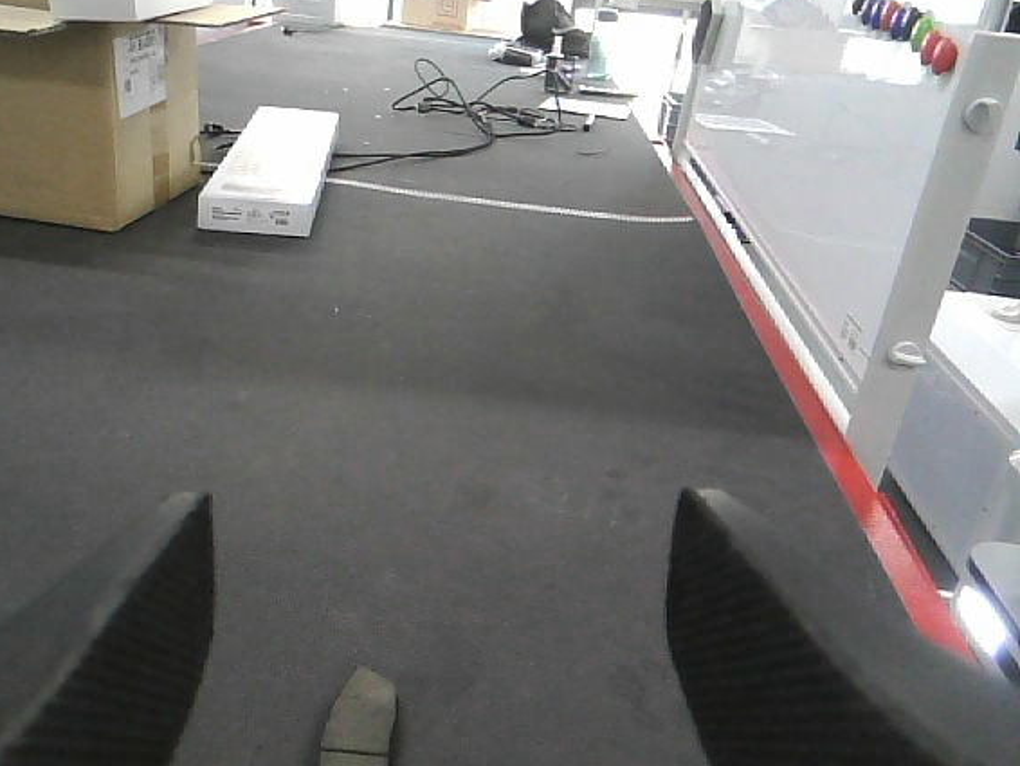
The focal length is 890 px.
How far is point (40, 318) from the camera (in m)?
0.84
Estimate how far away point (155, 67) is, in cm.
108.4
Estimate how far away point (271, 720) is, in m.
0.45
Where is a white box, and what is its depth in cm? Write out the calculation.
Pixel: (265, 190)
Edges: (220, 165), (326, 176)
Apparent size = sqrt((326 - 220)^2 + (176 - 165)^2) = 107 px
True size ≈ 14.4 cm
Distance from the camera = focal length * true size / apparent size = 890 * 14.4 / 107 = 119.8 cm
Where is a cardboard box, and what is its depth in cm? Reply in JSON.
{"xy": [24, 114], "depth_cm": 101.4}
